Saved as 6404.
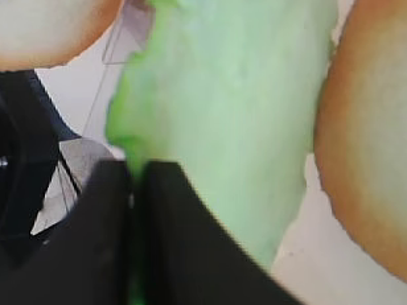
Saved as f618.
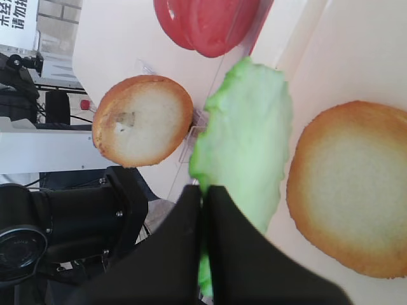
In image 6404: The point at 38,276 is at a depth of 3.1 inches.
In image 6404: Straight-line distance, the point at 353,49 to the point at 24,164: 11.0 inches.
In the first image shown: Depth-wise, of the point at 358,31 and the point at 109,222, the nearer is the point at 109,222.
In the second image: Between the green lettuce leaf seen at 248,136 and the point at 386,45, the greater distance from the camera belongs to the point at 386,45.
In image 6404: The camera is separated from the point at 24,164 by 16.5 inches.
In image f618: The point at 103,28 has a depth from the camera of 19.8 inches.
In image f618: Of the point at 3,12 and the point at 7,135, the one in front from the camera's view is the point at 7,135.
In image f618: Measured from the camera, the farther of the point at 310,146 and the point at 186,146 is the point at 186,146.
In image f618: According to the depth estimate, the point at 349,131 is 7.3 inches from the camera.
